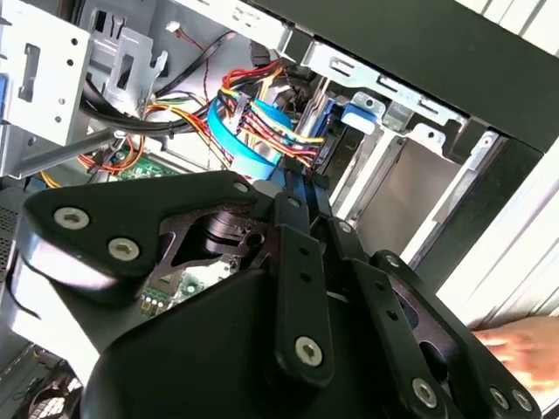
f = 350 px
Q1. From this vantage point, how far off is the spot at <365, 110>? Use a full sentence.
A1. Measured from the camera, the spot at <365, 110> is 17.8 cm away.

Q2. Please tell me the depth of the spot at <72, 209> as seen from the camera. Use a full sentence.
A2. From the lens, the spot at <72, 209> is about 7.1 cm away.

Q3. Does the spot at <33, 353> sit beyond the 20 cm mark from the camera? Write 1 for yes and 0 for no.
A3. 1

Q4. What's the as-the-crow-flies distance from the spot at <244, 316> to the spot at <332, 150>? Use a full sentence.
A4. Between the spot at <244, 316> and the spot at <332, 150>, the distance is 13.4 cm.

